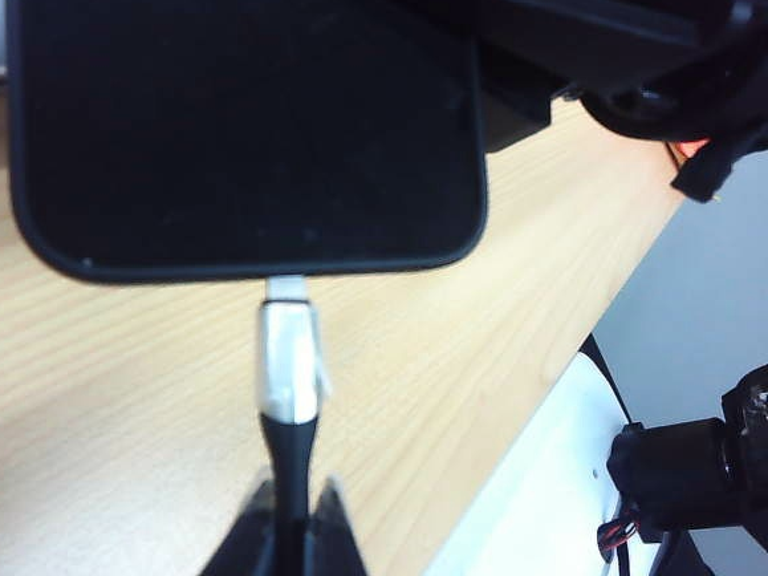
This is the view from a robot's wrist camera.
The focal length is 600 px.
The side offset from the fingertips to the phone works out to 0.008 meters left.
Moving straight along its axis, the tool tip reaches the level of the phone after 0.019 meters.
